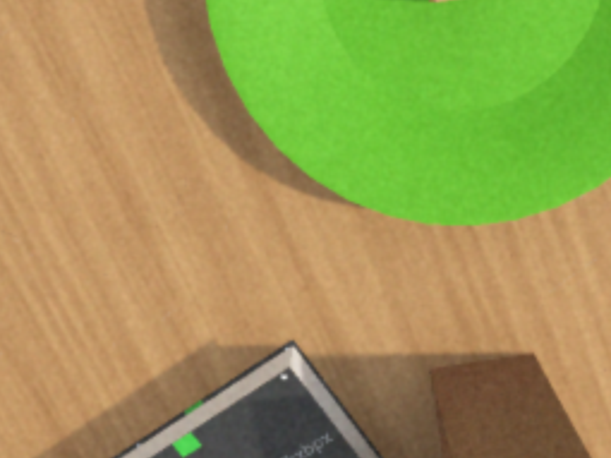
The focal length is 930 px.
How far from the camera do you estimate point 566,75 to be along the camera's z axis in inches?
13.16

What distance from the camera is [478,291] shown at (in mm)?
361

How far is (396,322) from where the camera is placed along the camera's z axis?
1.199 ft

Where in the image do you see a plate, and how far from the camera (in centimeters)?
[482,70], 33.6 centimeters

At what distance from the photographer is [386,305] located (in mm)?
364

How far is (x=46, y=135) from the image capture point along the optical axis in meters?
0.351

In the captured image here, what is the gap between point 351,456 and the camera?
34.8 centimetres

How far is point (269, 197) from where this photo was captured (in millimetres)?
354

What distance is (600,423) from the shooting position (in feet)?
1.226
